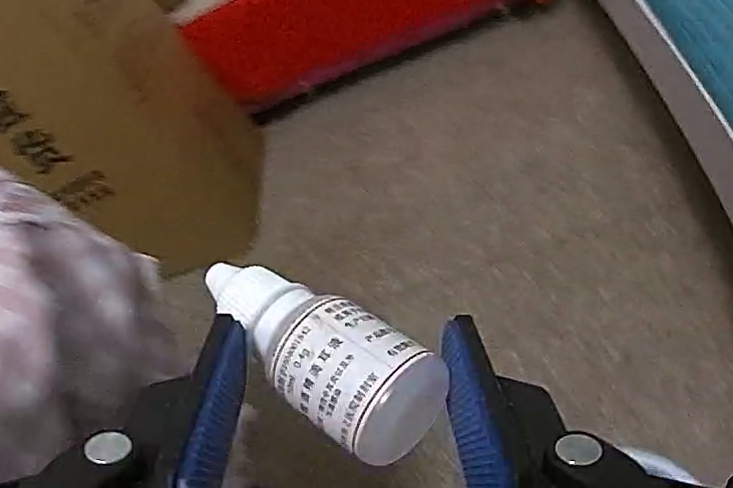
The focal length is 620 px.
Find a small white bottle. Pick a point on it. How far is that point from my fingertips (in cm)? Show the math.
Where the fingertips would meet: at (350, 349), depth ≈ 12.9 cm
Small white bottle: at (371, 386), depth ≈ 10.6 cm
Forward = object depth − fingertip depth = 10.6 − 12.9 = -2.3 cm
Right of the fingertips ≈ 0.4 cm
Down from the fingertips ≈ 0.0 cm
Total distance = √(forward² + right² + down²) = √((-2.3)² + 0.4² + 0.0²) = 2.3 cm
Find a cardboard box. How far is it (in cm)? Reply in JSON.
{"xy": [31, 56], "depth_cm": 94.6}
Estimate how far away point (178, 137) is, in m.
1.15
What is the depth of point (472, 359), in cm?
10.7
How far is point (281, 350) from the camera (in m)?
0.12
